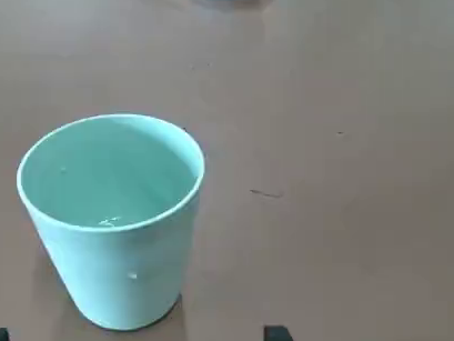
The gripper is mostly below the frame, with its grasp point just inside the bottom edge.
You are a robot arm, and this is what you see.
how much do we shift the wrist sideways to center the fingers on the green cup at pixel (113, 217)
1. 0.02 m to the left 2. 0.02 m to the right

1. 0.02 m to the left

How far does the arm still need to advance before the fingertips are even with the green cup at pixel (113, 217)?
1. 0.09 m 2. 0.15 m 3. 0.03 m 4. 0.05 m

1. 0.09 m

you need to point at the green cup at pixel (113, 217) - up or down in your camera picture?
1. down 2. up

2. up

